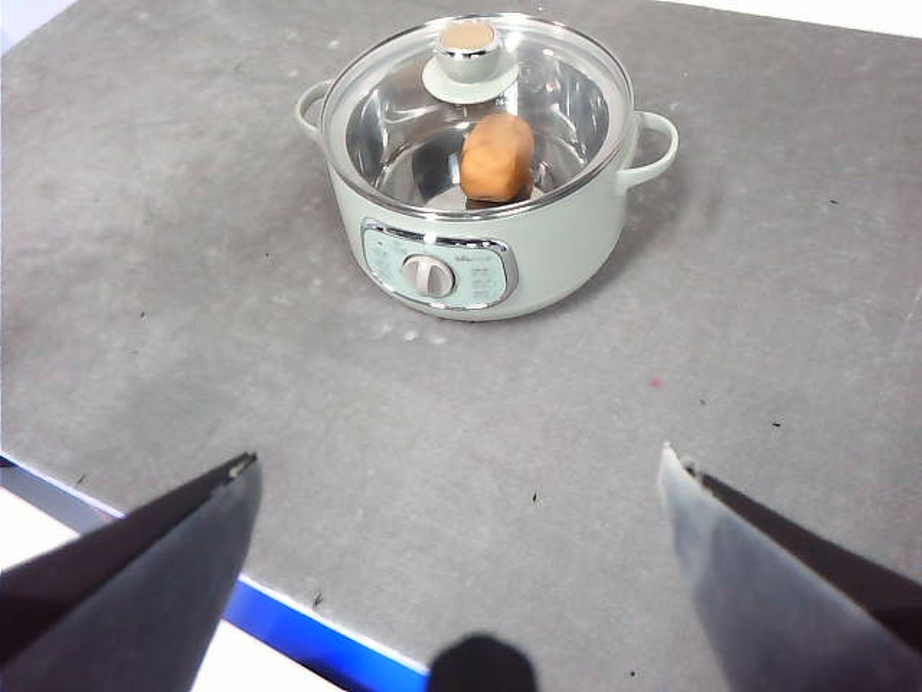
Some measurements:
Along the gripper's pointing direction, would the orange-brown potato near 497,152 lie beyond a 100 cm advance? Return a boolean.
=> false
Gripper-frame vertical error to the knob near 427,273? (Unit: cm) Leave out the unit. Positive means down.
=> 4.8
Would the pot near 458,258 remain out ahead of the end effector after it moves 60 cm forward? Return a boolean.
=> false
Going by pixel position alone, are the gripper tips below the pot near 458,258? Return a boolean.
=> true
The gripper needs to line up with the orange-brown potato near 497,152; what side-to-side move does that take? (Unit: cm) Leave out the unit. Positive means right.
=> 2.1
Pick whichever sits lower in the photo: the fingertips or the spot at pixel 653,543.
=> the spot at pixel 653,543
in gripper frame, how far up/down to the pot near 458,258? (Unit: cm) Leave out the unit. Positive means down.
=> 3.6
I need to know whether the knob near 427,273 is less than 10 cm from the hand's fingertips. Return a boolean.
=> false
